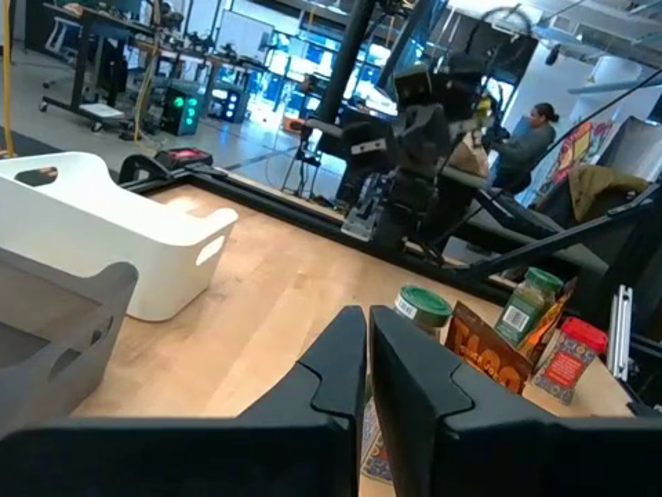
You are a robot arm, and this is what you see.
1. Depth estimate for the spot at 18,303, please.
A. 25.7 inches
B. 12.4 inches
B
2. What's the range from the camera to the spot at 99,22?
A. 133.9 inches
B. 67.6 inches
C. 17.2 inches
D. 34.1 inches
A
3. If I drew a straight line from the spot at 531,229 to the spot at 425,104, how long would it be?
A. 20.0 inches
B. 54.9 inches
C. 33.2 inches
C
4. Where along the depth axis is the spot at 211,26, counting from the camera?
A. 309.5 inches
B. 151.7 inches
B
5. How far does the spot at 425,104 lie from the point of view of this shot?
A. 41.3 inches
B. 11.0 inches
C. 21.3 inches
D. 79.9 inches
C
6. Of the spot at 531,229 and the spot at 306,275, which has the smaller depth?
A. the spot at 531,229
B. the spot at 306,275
B
